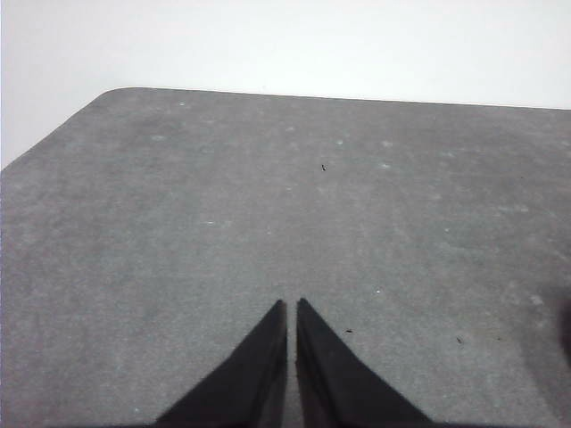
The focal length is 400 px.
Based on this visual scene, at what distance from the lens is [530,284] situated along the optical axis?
320mm

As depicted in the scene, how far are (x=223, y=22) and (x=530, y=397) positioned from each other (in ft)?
2.047

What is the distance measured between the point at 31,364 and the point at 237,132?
383 mm

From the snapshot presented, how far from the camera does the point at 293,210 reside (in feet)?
1.286

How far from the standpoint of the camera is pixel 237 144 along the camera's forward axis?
0.518 meters

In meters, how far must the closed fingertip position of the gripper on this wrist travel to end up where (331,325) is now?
0.159

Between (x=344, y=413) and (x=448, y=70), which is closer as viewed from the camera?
(x=344, y=413)

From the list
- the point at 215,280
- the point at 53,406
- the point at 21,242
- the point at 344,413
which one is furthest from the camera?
the point at 21,242

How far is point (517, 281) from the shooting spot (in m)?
0.323

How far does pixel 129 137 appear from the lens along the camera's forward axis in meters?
0.515

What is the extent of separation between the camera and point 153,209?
381mm

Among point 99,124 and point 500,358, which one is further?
point 99,124

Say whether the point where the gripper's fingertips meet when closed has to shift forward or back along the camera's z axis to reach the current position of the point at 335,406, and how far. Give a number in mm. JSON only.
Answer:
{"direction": "back", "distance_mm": 53}

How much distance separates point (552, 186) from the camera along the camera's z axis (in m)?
0.467

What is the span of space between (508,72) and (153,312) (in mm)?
693

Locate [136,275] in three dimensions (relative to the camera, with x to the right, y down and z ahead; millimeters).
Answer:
(-116, 45, 303)

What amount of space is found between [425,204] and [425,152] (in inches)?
5.45

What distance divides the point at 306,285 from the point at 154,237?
137mm

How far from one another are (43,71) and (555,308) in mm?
770

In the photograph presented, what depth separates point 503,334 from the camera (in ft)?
0.903

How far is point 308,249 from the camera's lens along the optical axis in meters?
0.342

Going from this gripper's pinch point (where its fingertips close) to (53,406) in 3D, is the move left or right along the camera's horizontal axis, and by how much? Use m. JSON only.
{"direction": "left", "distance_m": 0.127}

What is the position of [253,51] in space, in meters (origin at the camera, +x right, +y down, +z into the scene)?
(-0.063, -0.267, 0.664)

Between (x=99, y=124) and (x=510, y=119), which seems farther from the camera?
(x=510, y=119)

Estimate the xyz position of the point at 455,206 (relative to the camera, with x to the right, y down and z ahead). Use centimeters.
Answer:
(16.7, -0.8, 41.7)

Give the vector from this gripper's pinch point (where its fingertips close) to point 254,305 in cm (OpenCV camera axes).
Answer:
(-2.7, 3.4, 16.1)

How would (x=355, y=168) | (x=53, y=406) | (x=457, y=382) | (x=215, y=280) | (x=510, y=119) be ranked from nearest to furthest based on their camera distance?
(x=53, y=406)
(x=457, y=382)
(x=215, y=280)
(x=355, y=168)
(x=510, y=119)
